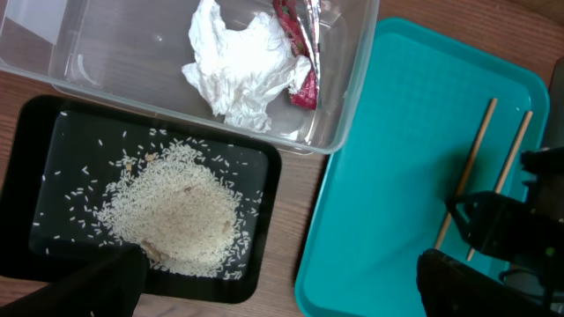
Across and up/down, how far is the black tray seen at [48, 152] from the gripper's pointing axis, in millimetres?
left: 264 mm / down: 61 mm

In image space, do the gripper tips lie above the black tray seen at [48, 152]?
no

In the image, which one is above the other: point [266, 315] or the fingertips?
the fingertips

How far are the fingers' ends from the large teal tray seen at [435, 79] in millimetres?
405 mm

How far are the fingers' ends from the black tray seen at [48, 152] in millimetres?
348 mm

